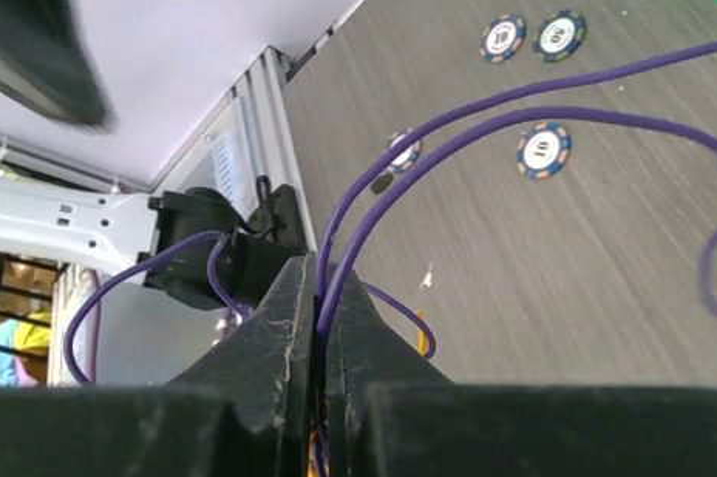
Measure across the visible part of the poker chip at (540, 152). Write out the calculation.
True span ≈ 4.0 cm
Edge pixels: (521, 172), (564, 129)
Span in the image = √((564 - 521)² + (172 - 129)²) = 61 px
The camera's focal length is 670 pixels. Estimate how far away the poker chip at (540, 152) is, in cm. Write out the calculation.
Distance from the camera = focal length × true span / span in the image = 670 × 4.0 / 61 = 43.9 cm
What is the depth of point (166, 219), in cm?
52.1
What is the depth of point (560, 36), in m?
0.47
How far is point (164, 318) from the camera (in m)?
0.79
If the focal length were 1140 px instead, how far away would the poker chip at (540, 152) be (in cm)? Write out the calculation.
Distance from the camera = focal length × true span / span in the image = 1140 × 4.0 / 61 = 74.8 cm
